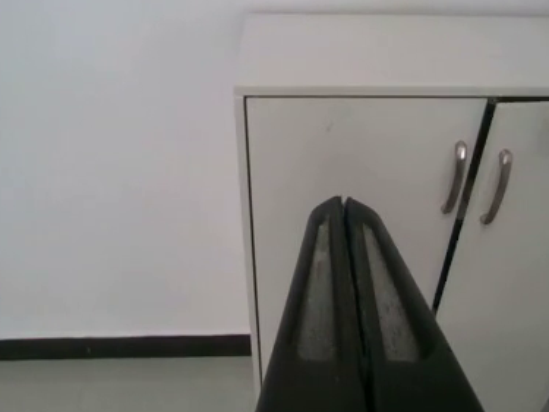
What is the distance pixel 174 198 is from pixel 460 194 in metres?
0.493

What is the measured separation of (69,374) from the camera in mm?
1054

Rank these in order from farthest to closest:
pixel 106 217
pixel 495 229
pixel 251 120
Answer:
pixel 106 217 → pixel 495 229 → pixel 251 120

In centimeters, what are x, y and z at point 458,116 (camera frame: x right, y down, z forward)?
(18.1, -8.7, 46.3)

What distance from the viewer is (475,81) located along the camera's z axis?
0.451 meters

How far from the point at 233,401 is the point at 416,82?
2.621 feet

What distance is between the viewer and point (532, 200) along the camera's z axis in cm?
52.6

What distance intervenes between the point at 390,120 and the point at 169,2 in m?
0.370

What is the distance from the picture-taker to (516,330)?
26.10 inches

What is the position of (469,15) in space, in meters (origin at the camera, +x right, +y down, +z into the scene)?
(0.275, -0.267, 0.670)

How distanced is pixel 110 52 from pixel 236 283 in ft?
1.577

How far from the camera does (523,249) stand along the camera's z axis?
22.48 inches

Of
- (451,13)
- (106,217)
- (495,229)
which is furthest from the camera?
(106,217)

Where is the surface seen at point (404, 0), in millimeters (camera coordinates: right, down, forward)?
(180, -279, 659)

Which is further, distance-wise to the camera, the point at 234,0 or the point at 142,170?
the point at 142,170

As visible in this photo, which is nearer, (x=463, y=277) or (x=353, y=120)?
(x=353, y=120)

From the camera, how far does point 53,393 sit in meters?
1.025

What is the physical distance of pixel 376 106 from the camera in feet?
1.479

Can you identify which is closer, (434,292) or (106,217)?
(434,292)

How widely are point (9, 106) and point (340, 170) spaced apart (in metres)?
0.534

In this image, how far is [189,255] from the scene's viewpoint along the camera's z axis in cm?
91.6

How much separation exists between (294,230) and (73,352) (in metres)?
0.765

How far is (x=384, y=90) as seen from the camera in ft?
1.448
